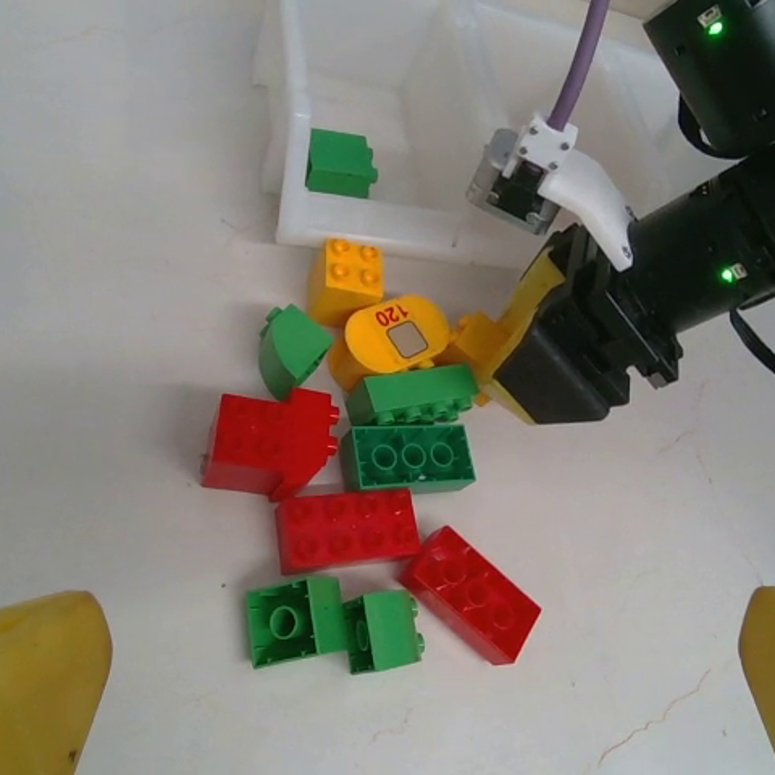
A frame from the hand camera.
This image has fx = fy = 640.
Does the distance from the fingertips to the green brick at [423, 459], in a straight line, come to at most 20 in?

Yes.

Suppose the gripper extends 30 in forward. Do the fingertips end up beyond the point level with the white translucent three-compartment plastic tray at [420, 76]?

Yes.

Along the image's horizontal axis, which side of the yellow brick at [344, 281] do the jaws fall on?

Right.

